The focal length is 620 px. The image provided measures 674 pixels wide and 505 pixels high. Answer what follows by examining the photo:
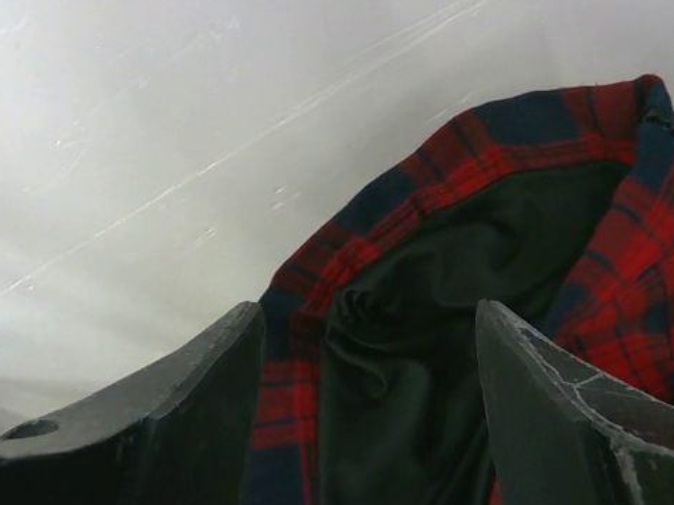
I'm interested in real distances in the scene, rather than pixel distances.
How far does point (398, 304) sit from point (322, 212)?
0.136 metres

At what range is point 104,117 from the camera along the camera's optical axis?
305 millimetres

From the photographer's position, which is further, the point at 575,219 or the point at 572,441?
the point at 575,219

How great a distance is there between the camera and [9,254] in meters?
0.364

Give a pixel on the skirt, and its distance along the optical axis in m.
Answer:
[571,227], 0.292 m

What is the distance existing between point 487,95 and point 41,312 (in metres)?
0.324

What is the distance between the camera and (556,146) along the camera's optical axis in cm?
27.7

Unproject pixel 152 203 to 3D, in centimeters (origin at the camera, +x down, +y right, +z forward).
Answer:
(-2.9, -10.7, 36.5)

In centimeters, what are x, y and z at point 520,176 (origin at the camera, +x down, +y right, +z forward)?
(-3.7, 9.1, 29.7)

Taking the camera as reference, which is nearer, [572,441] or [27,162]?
[572,441]

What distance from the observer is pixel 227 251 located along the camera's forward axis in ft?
1.402

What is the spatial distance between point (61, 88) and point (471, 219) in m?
0.203

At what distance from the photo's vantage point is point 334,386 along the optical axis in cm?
29.2

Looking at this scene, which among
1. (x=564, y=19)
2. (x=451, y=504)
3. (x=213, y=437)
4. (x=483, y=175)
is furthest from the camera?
(x=564, y=19)

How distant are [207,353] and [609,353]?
0.247 meters

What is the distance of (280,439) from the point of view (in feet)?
0.897

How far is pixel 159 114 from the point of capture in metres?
0.314

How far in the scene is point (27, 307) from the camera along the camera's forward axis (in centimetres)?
40.9
